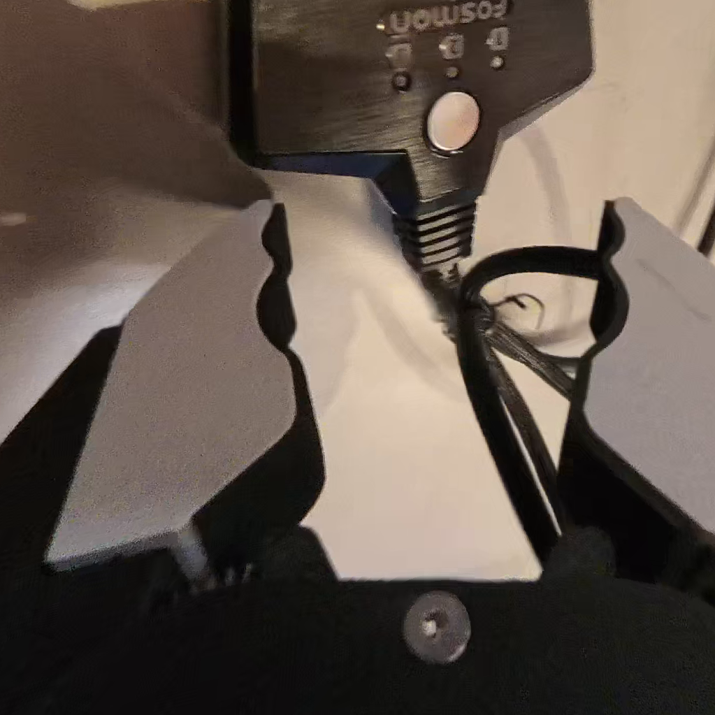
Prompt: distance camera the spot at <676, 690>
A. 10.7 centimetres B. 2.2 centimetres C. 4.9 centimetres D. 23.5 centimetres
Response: C

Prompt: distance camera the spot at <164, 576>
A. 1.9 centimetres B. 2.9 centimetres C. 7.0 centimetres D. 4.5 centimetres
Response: C

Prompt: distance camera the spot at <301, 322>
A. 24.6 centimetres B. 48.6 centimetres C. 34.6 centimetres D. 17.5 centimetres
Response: D

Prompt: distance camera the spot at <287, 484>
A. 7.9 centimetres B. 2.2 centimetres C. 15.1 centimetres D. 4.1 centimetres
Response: A

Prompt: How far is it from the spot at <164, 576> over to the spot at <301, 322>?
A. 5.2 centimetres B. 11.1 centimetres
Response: B

